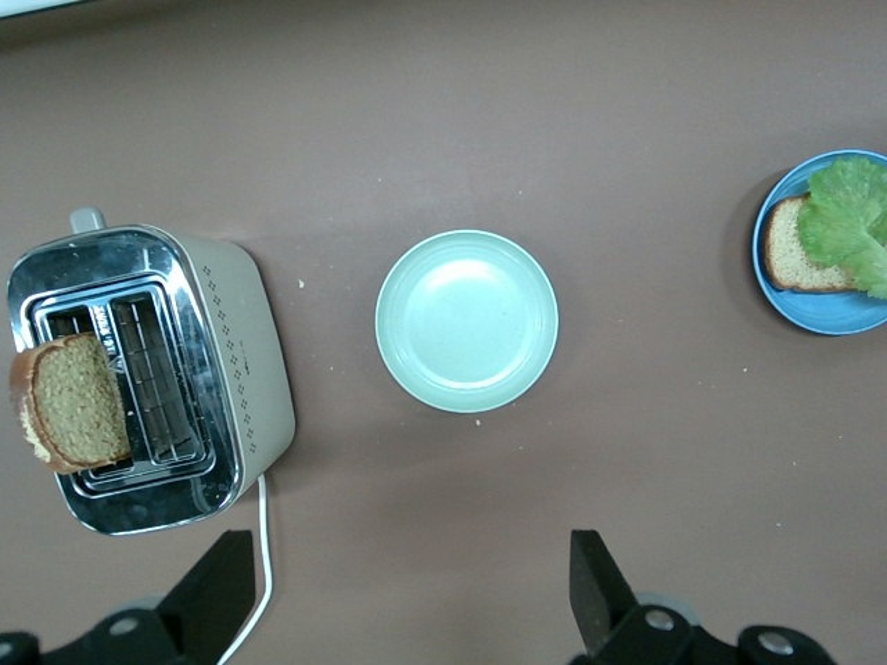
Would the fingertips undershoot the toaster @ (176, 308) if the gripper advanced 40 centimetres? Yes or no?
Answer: No
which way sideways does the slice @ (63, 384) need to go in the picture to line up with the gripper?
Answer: Right
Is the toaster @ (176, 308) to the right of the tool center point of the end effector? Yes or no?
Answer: No
